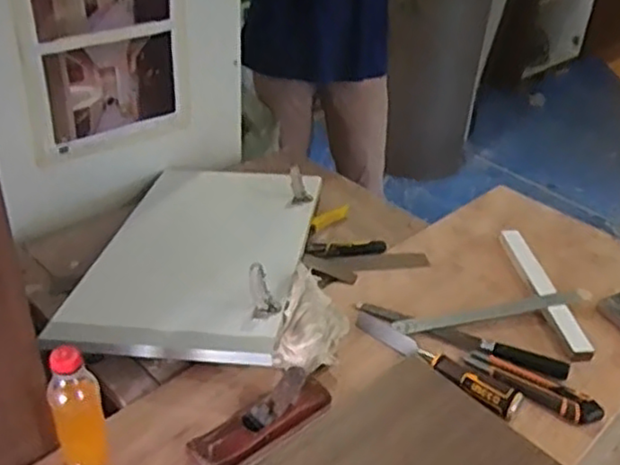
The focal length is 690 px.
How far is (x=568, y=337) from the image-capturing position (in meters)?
1.018

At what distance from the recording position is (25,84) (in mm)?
1171

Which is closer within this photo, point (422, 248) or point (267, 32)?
point (422, 248)

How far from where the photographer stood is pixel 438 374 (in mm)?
951

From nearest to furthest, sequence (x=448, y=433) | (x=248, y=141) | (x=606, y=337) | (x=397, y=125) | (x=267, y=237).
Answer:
(x=448, y=433) < (x=606, y=337) < (x=267, y=237) < (x=248, y=141) < (x=397, y=125)

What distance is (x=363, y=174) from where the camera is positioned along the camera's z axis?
6.147 feet

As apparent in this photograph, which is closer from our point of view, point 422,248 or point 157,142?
point 422,248

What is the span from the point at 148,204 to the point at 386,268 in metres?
0.459

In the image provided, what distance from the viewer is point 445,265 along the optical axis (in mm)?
1187

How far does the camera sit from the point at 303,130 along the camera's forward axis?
6.032 feet

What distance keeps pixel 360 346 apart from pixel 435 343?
112 mm

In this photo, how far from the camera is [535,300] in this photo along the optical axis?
43.23 inches

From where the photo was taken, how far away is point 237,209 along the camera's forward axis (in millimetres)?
1227

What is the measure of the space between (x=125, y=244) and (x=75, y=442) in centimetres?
43.2

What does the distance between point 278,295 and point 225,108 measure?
567 mm

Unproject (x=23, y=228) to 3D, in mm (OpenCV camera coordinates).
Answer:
(-515, -8, 1256)

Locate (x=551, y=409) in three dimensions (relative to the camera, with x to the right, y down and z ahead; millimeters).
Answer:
(326, 239, 911)

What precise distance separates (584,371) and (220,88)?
868 mm

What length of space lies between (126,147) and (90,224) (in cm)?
16.3

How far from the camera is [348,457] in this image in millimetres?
837

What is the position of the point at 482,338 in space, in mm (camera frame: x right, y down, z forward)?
(260, 160, 1023)

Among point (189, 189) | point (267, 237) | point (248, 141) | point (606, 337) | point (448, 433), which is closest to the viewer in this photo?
point (448, 433)

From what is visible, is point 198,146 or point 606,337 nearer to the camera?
point 606,337
